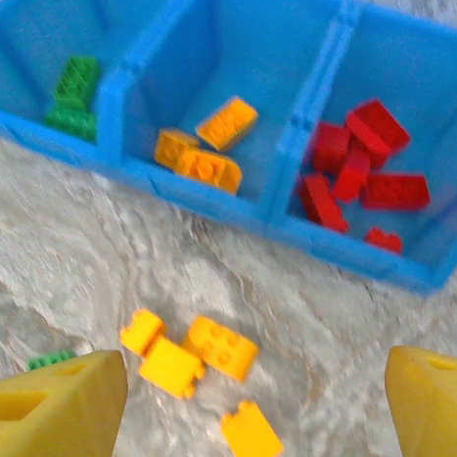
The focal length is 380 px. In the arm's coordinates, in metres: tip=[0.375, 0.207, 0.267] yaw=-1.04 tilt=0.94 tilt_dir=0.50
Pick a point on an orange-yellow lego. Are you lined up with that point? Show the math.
Orange-yellow lego: pixel (235, 119)
Going straight down, the gripper lands at: (245, 410)
Error right in the picture ≈ -0.009 m
Error up in the picture ≈ 0.280 m
Picture right, in the arm's axes = (cos(yaw), sin(yaw)) = (cos(-1.04), sin(-1.04)) = (0.506, -0.862)
Picture up, in the arm's axes = (-sin(yaw), cos(yaw)) = (0.862, 0.506)
Move = error right × picture right + error up × picture up = -0.009 × (0.506, -0.862) + 0.280 × (0.862, 0.506) = (0.237, 0.149) m
Goal = tip + move = (0.375, 0.207) + (0.237, 0.149) = (0.612, 0.356) m
Distance to move = √(0.237² + 0.149²) = 0.280 m
Lined up (within 0.02 m)? 0.280 ≥ 0.02, so no
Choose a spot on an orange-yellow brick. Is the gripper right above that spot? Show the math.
Orange-yellow brick: pixel (213, 168)
Going straight down, the gripper lands at: (245, 410)
Error right in the picture ≈ -0.030 m
Error up in the picture ≈ 0.204 m
Picture right, in the arm's axes = (cos(yaw), sin(yaw)) = (cos(-1.04), sin(-1.04)) = (0.506, -0.862)
Picture up, in the arm's axes = (-sin(yaw), cos(yaw)) = (0.862, 0.506)
Move = error right × picture right + error up × picture up = -0.030 × (0.506, -0.862) + 0.204 × (0.862, 0.506) = (0.161, 0.129) m
Goal = tip + move = (0.375, 0.207) + (0.161, 0.129) = (0.536, 0.336) m
Distance to move = √(0.161² + 0.129²) = 0.206 m
Lined up (within 0.02 m)? 0.206 ≥ 0.02, so no
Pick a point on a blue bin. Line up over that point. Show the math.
Blue bin: pixel (304, 53)
Going straight down, the gripper lands at: (245, 410)
Error right in the picture ≈ 0.066 m
Error up in the picture ≈ 0.352 m
Picture right, in the arm's axes = (cos(yaw), sin(yaw)) = (cos(-1.04), sin(-1.04)) = (0.506, -0.862)
Picture up, in the arm's axes = (-sin(yaw), cos(yaw)) = (0.862, 0.506)
Move = error right × picture right + error up × picture up = 0.066 × (0.506, -0.862) + 0.352 × (0.862, 0.506) = (0.337, 0.121) m
Goal = tip + move = (0.375, 0.207) + (0.337, 0.121) = (0.712, 0.328) m
Distance to move = √(0.337² + 0.121²) = 0.358 m
Lined up before the move (within 0.02 m)? 0.358 ≥ 0.02, so no
